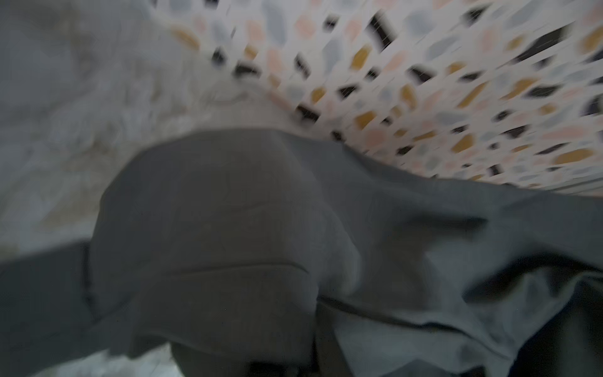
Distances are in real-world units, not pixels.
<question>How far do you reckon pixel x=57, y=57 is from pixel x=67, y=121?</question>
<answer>Approx. 2.9 inches.</answer>
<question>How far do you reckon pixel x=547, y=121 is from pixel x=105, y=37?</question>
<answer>Approx. 30.2 inches.</answer>
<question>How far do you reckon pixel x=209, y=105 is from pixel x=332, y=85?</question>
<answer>Approx. 9.3 inches.</answer>
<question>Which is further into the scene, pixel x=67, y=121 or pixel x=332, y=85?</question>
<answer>Pixel x=332, y=85.</answer>
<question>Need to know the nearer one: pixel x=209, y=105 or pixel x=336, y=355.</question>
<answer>Pixel x=336, y=355.</answer>
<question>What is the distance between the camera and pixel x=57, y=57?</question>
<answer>Approx. 9.4 inches.</answer>
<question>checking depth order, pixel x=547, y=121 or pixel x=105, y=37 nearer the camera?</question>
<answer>Pixel x=105, y=37.</answer>
